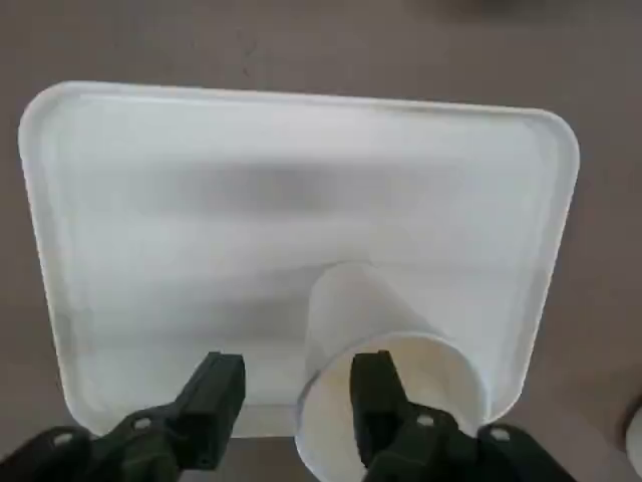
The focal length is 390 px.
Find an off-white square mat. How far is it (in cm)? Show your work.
Pixel: (202, 201)
Endpoints: (40, 254), (548, 284)
Apparent size = sqrt((548 - 40)^2 + (284 - 254)^2) = 509 px
Physical size ≈ 31.2 cm
Depth = focal length * physical size / apparent size = 390 * 31.2 / 509 = 23.9 cm
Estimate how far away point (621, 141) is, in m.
0.235
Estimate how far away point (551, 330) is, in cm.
27.4
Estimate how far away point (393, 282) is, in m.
0.245
